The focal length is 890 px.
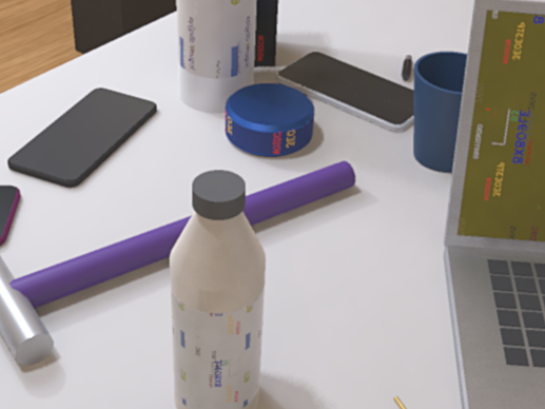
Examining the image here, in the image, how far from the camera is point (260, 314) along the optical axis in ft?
1.792

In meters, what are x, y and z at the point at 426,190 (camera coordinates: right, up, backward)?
(0.140, 0.013, -0.799)

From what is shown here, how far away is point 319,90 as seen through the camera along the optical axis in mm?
915

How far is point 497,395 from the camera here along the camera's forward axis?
1.963 ft

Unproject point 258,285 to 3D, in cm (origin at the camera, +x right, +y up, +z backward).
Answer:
(-0.8, -4.7, -52.5)

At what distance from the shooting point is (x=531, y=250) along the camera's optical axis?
2.357 ft

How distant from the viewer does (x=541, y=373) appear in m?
0.615

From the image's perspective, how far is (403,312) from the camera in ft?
2.214

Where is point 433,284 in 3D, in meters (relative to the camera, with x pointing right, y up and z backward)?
(0.128, -0.063, -0.701)

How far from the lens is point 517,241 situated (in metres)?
0.717

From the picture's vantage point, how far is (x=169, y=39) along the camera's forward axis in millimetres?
1005

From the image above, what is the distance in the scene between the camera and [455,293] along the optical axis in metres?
0.676
